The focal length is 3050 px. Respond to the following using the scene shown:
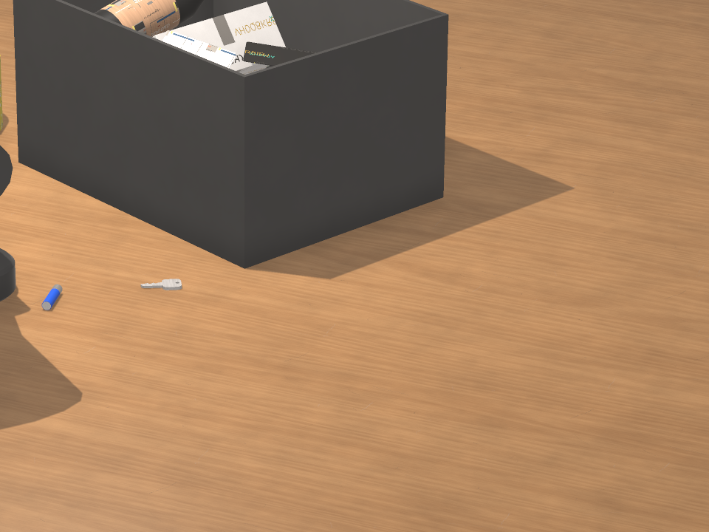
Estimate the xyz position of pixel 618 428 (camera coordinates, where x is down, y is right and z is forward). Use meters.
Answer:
(0.157, 0.256, 2.952)

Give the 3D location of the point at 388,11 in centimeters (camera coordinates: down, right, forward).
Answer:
(-28.7, 3.9, 344.3)

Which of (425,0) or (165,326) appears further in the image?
(425,0)

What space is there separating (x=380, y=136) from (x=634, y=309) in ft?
1.197

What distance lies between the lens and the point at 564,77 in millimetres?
3825

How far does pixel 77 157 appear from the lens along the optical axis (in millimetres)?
3455

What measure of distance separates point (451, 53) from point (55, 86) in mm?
649

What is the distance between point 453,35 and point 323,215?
27.01 inches

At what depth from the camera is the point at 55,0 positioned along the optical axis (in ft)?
11.169

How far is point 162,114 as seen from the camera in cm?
331.4

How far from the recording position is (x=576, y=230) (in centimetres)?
338.9

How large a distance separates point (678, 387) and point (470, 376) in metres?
0.207

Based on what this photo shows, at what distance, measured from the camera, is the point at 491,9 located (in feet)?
13.302

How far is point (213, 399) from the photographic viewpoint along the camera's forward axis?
9.830ft

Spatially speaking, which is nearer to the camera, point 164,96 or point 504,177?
point 164,96

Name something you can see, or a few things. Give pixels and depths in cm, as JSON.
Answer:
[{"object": "battery", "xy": [52, 297], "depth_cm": 318.4}, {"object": "card", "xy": [271, 54], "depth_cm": 343.1}]

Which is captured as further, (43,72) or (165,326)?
(43,72)

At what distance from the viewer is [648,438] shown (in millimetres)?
2933
